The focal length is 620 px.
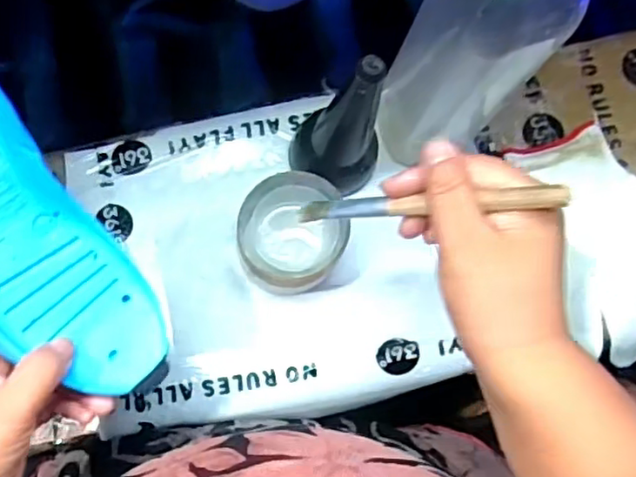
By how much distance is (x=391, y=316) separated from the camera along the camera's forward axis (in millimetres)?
519

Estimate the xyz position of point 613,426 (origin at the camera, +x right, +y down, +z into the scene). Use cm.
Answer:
(13.7, 9.0, 31.0)

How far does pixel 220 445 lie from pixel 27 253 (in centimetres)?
16.1

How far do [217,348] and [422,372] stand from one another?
0.538ft

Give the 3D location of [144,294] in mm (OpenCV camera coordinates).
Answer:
(-105, 33, 362)

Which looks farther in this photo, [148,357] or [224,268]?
[224,268]

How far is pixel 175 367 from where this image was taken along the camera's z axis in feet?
1.567

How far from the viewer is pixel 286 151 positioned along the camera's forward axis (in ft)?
1.753

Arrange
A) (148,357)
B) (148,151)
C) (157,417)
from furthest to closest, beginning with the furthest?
(148,151)
(157,417)
(148,357)

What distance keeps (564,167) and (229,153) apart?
267 mm

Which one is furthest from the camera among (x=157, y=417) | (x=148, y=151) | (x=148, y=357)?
(x=148, y=151)

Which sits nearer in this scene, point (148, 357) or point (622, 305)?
point (148, 357)

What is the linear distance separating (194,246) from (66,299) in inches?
6.99

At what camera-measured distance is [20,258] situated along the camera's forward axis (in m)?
0.326

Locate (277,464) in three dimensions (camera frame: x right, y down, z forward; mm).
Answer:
(-23, 124, 331)

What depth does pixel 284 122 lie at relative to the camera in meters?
0.542

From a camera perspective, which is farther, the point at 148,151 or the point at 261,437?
the point at 148,151

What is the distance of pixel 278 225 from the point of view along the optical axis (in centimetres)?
49.5

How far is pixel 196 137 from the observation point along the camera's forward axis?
1.737 ft

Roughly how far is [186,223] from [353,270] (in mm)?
143

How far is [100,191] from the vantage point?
50.6 cm

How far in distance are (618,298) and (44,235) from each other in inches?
17.32

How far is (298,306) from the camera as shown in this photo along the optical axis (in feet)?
1.660
